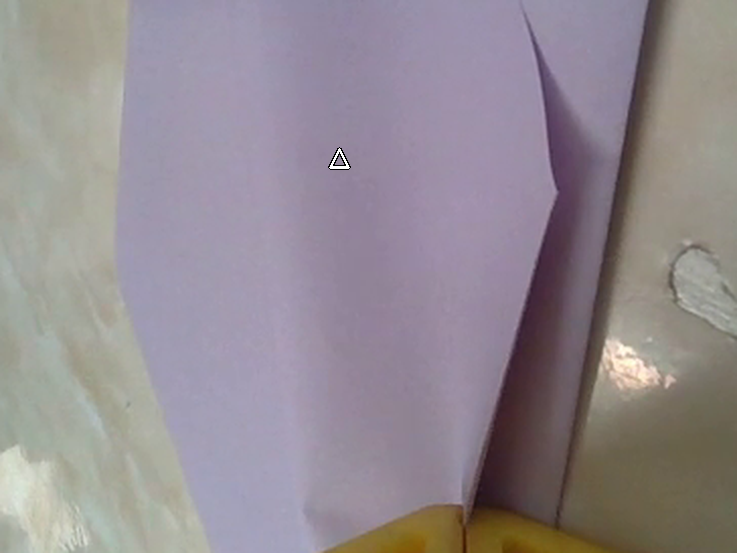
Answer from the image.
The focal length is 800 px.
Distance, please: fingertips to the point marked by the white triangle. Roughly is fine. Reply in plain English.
Distance from the fingertips to the point marked by the white triangle: 2 inches.
